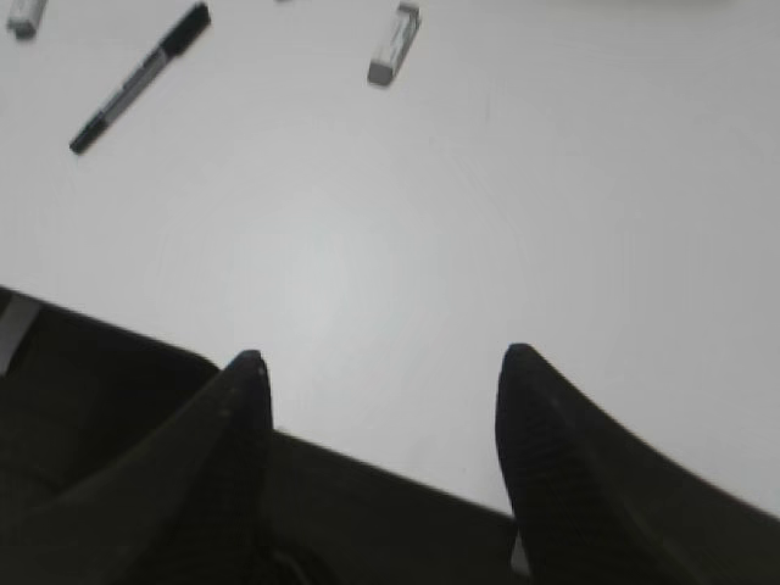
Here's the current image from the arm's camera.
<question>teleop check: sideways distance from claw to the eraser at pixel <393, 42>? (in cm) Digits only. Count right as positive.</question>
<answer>1.1</answer>
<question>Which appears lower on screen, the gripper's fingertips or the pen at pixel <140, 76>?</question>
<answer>the gripper's fingertips</answer>
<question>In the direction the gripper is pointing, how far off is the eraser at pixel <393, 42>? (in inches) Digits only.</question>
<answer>13.4</answer>
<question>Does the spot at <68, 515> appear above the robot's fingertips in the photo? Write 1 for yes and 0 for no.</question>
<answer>0</answer>
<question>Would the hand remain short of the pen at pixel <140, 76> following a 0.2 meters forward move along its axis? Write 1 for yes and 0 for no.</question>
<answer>1</answer>
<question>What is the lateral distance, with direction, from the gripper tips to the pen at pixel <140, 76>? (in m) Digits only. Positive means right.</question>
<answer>-0.161</answer>
